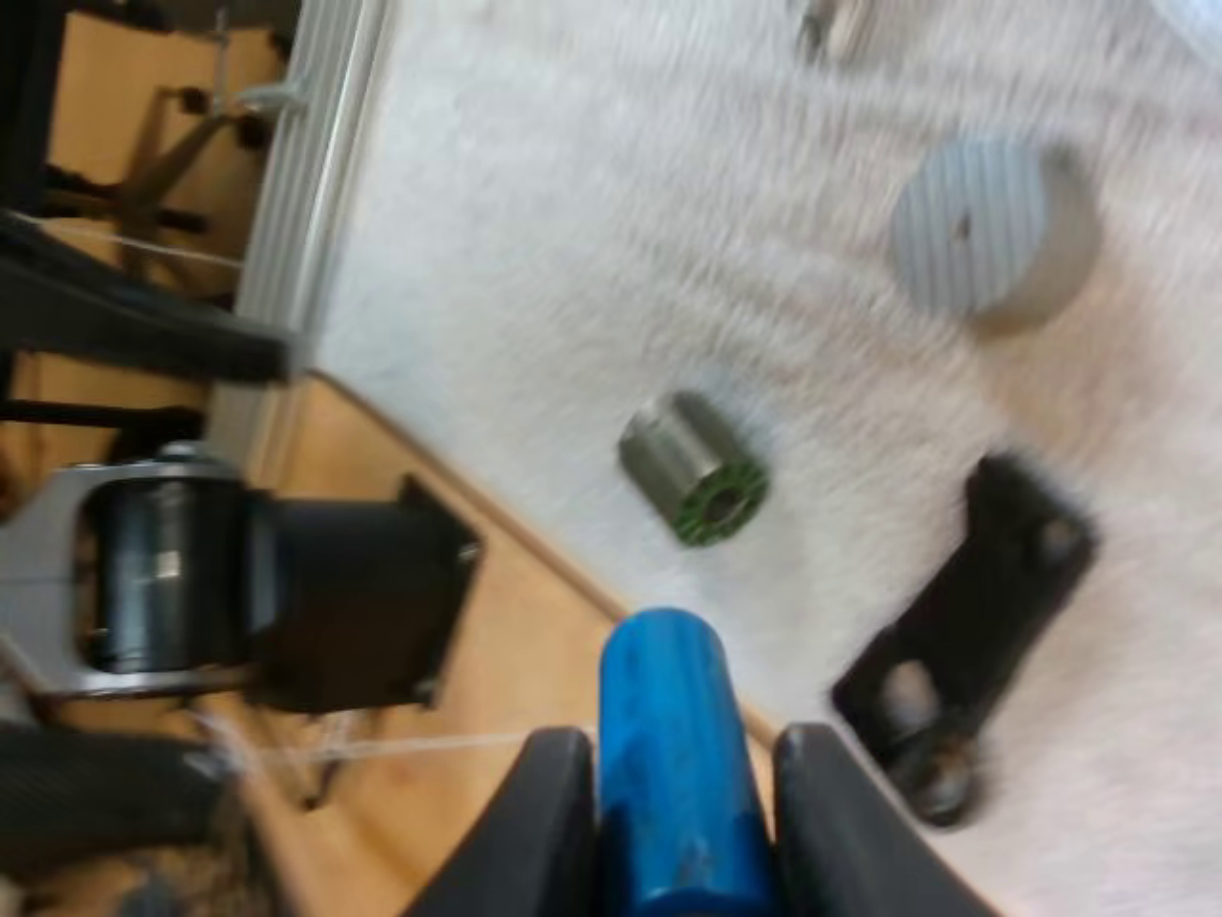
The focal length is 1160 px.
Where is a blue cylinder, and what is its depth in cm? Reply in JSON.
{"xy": [684, 849], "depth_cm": 9.7}
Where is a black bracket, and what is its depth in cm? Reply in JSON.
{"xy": [927, 682], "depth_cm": 34.5}
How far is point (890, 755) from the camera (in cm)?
34.5
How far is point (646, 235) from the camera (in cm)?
46.0
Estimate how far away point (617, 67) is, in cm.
47.8
